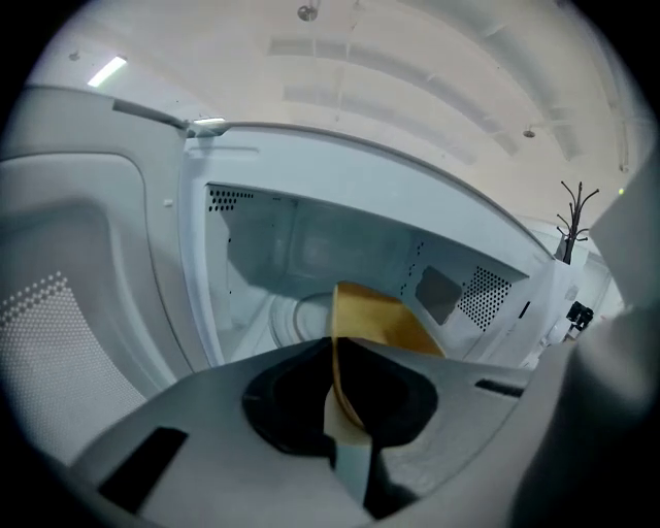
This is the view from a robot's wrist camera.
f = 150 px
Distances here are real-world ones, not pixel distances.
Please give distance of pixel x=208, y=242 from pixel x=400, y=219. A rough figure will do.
12 cm
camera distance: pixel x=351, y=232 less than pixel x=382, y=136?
no
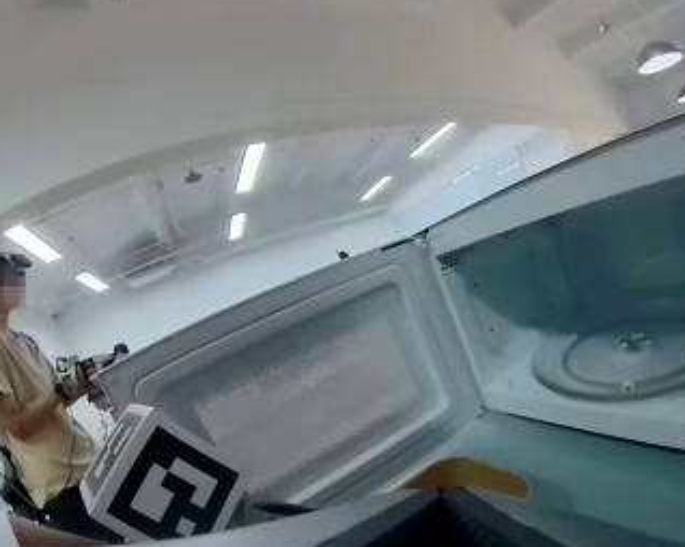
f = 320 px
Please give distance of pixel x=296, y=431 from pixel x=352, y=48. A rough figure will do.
302 cm
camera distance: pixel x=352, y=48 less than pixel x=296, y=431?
no
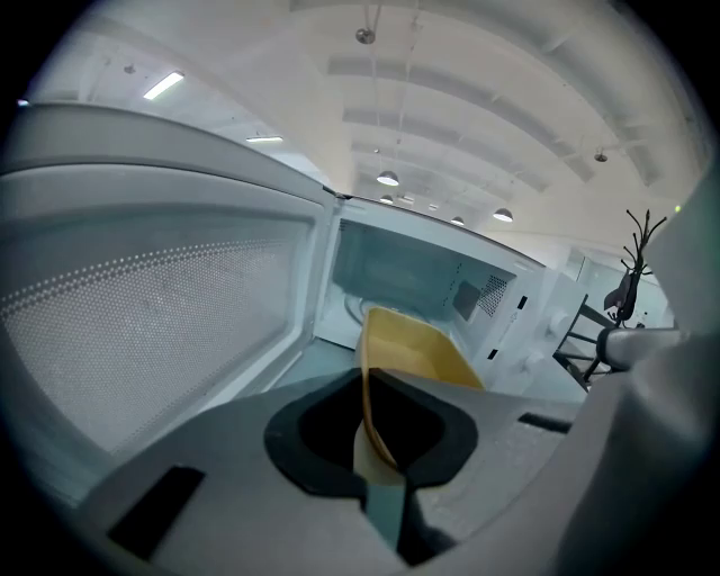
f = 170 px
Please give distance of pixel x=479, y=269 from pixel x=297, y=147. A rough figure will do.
344 cm
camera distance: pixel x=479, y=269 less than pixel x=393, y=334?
no
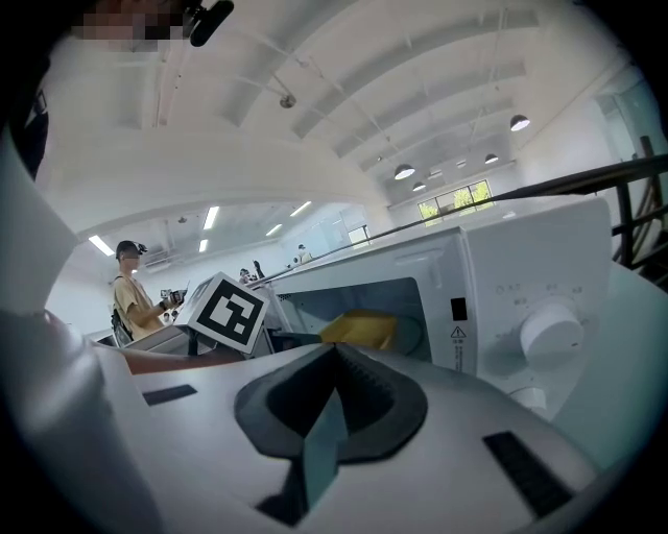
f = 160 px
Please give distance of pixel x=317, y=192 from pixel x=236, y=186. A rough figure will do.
173 cm
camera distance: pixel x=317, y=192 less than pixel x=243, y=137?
no
